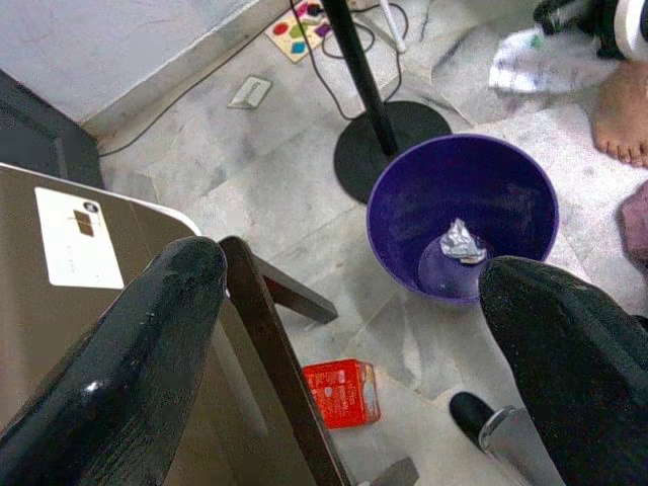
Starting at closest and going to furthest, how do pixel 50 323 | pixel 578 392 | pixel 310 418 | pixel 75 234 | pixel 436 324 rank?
pixel 578 392, pixel 50 323, pixel 75 234, pixel 310 418, pixel 436 324

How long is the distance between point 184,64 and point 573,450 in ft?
4.697

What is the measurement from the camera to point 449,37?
1.064 m

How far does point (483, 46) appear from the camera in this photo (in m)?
1.026

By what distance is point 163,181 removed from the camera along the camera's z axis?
1.192 meters

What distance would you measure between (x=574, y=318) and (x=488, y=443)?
1.540 ft

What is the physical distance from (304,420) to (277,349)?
0.084 meters

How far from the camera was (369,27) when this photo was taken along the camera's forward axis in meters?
1.155

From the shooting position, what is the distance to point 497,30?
102.9cm

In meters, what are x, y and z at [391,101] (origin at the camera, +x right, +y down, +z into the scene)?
(0.157, -0.353, 1.030)

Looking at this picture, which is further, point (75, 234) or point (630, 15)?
point (75, 234)

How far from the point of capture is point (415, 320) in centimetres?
86.2

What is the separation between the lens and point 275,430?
0.326 metres

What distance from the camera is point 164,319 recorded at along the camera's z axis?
0.067 meters

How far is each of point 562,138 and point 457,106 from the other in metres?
0.245

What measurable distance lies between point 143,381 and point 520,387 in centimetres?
7.4

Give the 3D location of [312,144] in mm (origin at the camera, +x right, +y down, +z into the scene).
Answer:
(-43, -258, 1080)

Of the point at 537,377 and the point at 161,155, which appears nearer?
the point at 537,377

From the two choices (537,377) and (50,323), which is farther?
(50,323)

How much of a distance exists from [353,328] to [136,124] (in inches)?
38.55

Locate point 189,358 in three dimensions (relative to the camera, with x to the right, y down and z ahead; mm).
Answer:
(-27, 23, 81)

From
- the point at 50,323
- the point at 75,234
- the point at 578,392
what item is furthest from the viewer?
the point at 75,234

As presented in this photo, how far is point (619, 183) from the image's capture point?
833 millimetres
